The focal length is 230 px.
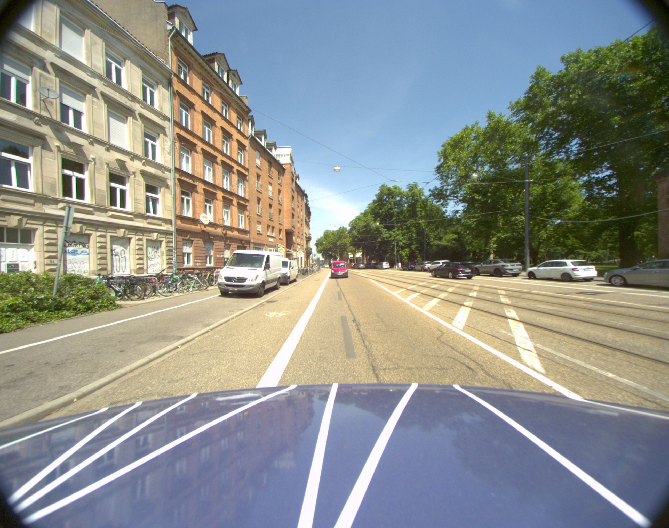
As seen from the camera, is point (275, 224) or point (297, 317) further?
point (275, 224)

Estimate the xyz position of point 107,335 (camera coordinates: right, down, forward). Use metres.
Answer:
(-5.43, 1.64, 5.58)

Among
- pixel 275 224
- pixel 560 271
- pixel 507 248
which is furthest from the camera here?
pixel 507 248

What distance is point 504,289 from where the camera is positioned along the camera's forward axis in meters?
13.4

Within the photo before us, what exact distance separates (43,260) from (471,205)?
3737 cm

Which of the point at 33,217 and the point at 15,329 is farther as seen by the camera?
the point at 33,217

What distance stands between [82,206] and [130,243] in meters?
2.73

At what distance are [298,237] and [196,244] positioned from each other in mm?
24382

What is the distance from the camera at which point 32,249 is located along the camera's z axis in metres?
10.2

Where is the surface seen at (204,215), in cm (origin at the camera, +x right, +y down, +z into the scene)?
(-1027, -400, 1842)

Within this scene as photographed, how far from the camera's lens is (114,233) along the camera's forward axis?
12914 millimetres

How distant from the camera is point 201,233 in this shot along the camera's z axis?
1852 centimetres

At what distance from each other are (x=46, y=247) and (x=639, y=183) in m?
42.1

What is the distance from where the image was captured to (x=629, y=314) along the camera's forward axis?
22.8 feet

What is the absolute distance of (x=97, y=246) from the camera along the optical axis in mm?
12198

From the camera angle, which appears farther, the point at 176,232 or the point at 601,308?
the point at 176,232

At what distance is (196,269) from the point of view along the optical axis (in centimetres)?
1821

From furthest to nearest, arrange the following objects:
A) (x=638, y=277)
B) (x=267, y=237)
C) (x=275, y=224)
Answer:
(x=275, y=224) → (x=267, y=237) → (x=638, y=277)

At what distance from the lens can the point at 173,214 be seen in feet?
53.0

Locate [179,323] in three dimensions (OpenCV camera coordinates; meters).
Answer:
(-4.54, 1.66, 6.82)

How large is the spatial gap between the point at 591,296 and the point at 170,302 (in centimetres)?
1885

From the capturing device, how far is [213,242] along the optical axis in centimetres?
1995

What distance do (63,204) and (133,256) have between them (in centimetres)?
380
